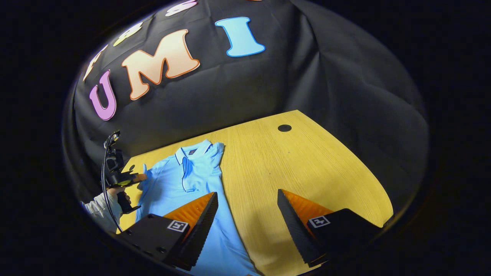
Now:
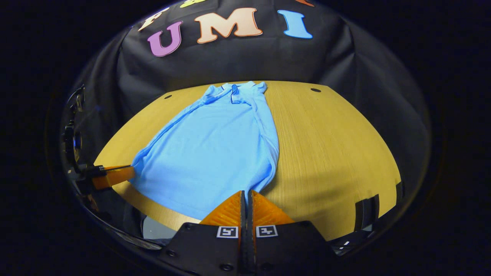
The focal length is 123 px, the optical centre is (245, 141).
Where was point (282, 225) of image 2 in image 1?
on the gripper
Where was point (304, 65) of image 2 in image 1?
[264, 93]
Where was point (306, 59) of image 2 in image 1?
[264, 84]
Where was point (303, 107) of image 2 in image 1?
[272, 180]
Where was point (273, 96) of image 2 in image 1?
[231, 162]
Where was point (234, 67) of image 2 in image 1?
[182, 121]
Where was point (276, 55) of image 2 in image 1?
[225, 91]
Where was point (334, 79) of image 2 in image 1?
[302, 98]
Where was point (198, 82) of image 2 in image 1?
[153, 144]
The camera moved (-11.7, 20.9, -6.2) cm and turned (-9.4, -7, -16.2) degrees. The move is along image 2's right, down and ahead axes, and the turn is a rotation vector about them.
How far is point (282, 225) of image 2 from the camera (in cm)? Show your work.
Match in image 1: it moves with the camera, so can't triangulate
Estimated depth ~ 6.5 cm
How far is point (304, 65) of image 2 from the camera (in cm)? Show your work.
Match in image 1: (264, 93)
Lens distortion: too large to triangulate
Estimated depth ~ 51.4 cm
